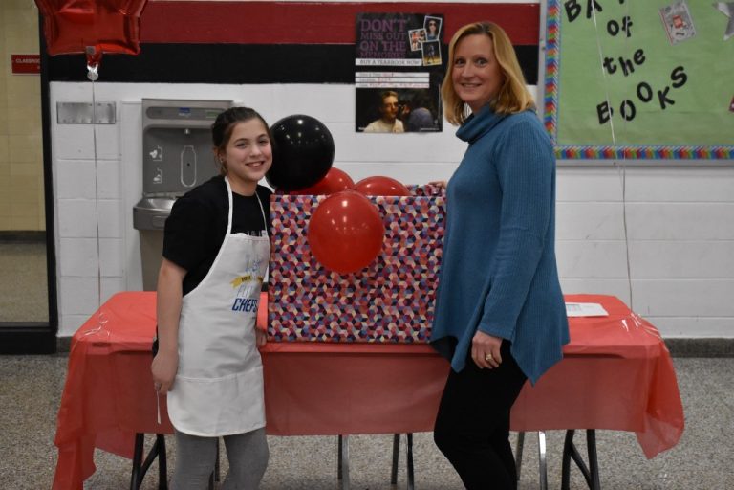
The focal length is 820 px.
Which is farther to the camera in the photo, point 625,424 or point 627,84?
point 627,84

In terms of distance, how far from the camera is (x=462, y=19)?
3984 mm

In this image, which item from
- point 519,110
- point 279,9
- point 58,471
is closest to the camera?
point 519,110

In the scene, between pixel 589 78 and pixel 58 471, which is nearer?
pixel 58 471

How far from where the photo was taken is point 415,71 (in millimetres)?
3953

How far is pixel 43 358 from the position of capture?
4.12 metres

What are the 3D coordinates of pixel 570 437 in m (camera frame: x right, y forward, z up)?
(0.64, 2.57, -0.61)

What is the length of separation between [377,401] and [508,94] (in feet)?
2.95

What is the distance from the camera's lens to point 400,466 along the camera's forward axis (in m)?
2.94

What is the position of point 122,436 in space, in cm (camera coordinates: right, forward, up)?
(-73, 244, -57)

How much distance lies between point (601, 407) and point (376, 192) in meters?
0.85

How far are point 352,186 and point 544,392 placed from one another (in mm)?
795

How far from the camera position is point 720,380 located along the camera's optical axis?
3910 mm

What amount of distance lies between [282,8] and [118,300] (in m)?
1.98

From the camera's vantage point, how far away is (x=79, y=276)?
4.11m

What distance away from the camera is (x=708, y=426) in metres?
3.31

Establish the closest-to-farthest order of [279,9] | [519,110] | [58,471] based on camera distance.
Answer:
[519,110] → [58,471] → [279,9]

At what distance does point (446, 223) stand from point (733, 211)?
272 cm

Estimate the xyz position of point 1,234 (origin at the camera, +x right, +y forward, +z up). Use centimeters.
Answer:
(-194, 434, 5)

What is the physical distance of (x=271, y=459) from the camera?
2980 millimetres

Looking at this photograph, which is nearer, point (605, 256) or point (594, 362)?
point (594, 362)

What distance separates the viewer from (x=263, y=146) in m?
1.98

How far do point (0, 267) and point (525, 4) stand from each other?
3071 mm
